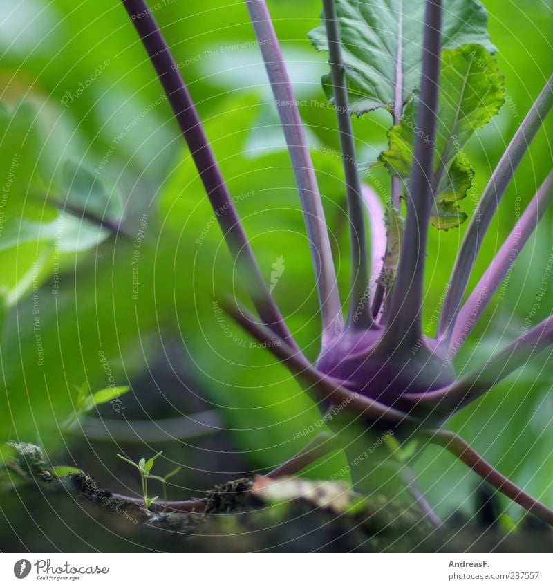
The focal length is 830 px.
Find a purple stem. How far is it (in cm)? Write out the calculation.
Position in the image: (315, 377)
Edge pixels: (222, 305), (413, 421)
Apparent size = sqrt((413 - 222)^2 + (421 - 305)^2) = 223 px
Actual size: about 9.1 cm
Depth = focal length * actual size / apparent size = 830 * 9.1 / 223 = 33.9 cm
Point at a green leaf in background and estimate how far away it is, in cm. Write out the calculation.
Position in the image: (452, 129)
Edge pixels: (431, 220), (478, 45)
Apparent size = sqrt((478 - 431)^2 + (220 - 45)^2) = 181 px
Actual size: about 7.6 cm
Depth = focal length * actual size / apparent size = 830 * 7.6 / 181 = 34.9 cm
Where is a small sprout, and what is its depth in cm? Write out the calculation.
Position in the image: (144, 475)
Edge pixels: (141, 458), (148, 508)
Apparent size = sqrt((148 - 141)^2 + (508 - 458)^2) = 50 px
Actual size: about 2.2 cm
Depth = focal length * actual size / apparent size = 830 * 2.2 / 50 = 36.5 cm
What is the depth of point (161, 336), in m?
0.373
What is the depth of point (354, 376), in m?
0.335
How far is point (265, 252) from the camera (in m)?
0.374
